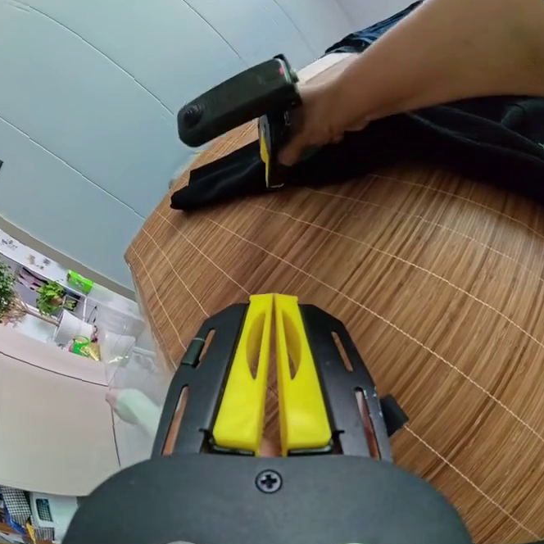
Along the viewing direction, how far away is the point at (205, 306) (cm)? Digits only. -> 59.2
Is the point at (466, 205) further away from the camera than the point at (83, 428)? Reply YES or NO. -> NO
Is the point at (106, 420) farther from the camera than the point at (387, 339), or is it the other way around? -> point at (106, 420)
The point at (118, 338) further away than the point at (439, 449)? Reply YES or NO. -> YES
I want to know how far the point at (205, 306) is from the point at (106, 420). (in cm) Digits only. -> 269.8
